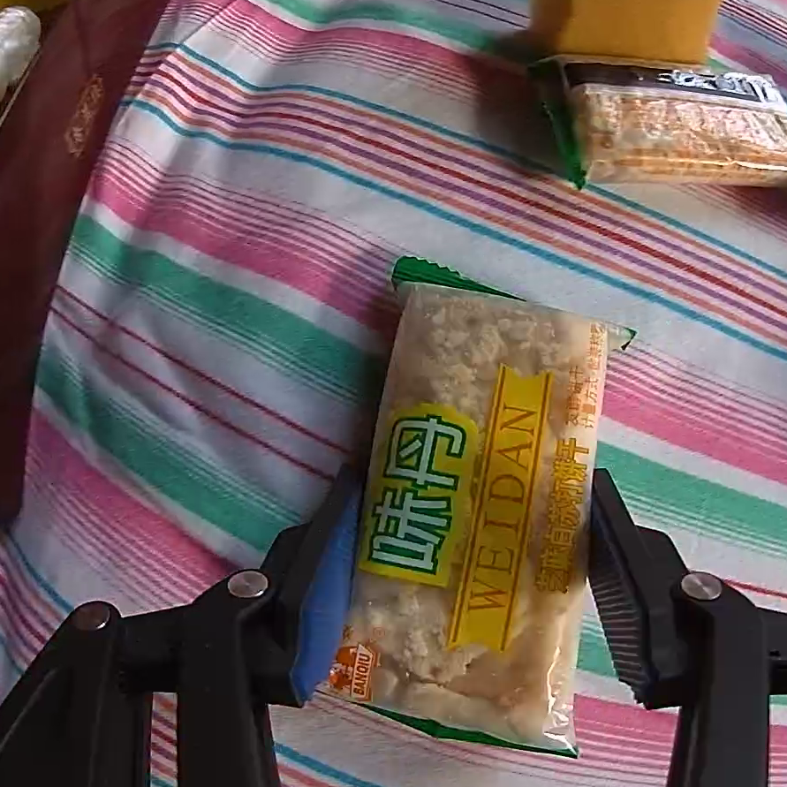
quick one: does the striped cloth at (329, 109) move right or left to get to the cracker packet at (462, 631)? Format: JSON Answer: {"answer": "right"}
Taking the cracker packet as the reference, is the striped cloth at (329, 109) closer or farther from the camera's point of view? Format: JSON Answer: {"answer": "farther"}
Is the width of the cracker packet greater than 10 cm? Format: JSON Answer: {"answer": false}
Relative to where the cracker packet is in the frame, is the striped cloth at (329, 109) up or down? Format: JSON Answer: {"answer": "up"}
